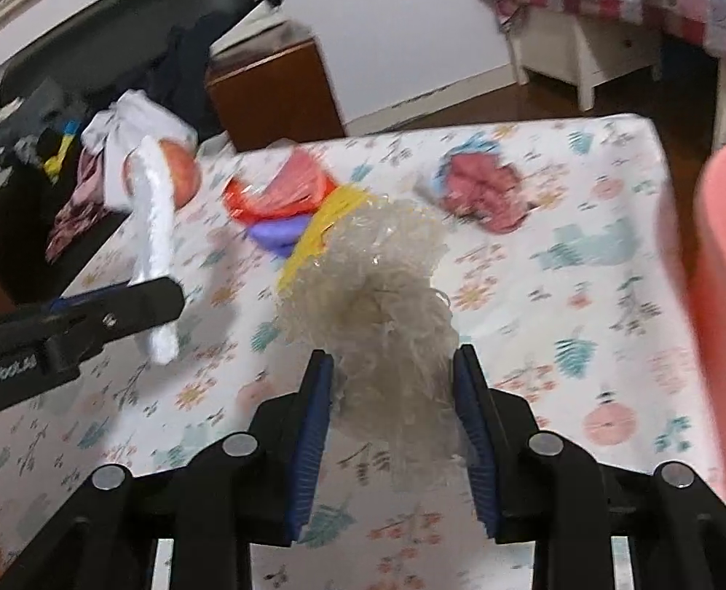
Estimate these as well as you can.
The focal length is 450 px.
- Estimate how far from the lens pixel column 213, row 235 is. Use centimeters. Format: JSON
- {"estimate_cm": 37.5}
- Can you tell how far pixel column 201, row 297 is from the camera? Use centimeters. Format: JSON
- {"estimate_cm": 31.7}
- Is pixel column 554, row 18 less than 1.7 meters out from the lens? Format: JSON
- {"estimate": true}
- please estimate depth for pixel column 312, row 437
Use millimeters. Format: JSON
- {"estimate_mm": 92}
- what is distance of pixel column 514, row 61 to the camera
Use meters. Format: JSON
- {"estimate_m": 1.484}
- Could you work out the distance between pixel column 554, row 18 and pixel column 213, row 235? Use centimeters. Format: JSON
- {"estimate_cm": 134.7}
